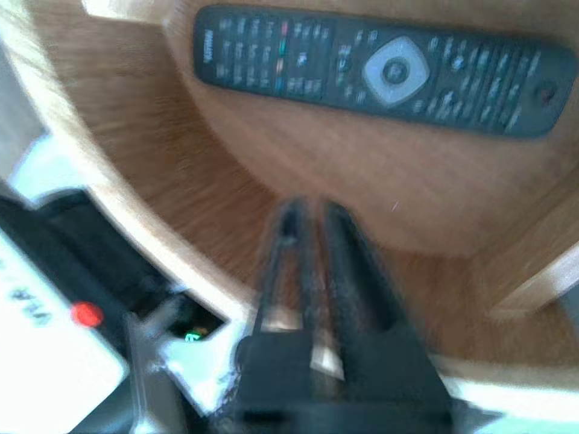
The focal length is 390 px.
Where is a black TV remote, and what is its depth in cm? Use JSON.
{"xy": [478, 82], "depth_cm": 19.5}
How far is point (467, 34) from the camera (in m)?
0.192
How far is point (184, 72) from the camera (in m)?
0.273
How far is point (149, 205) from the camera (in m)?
0.202
